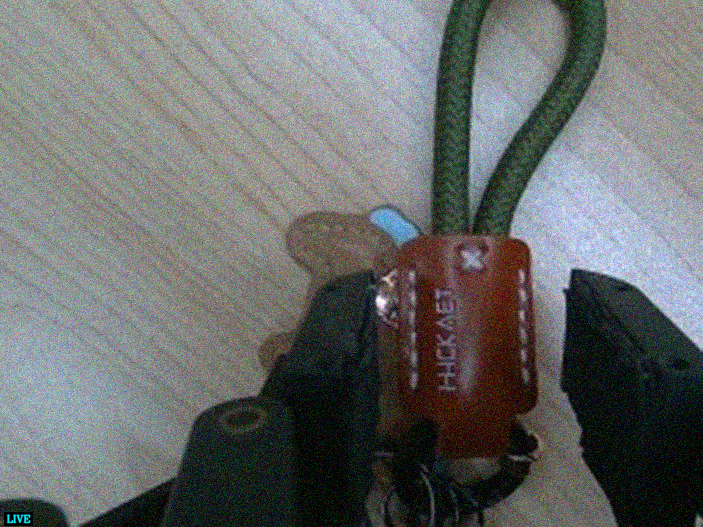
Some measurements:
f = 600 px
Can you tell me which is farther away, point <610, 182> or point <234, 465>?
point <610, 182>
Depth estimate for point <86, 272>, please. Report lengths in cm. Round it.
13 cm
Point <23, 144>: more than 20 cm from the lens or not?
no
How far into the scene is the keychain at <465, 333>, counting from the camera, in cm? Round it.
10 cm
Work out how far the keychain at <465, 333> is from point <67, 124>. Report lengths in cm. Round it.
10 cm
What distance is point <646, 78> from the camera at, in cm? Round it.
12 cm
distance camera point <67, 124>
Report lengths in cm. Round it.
14 cm
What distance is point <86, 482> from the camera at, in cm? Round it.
13 cm
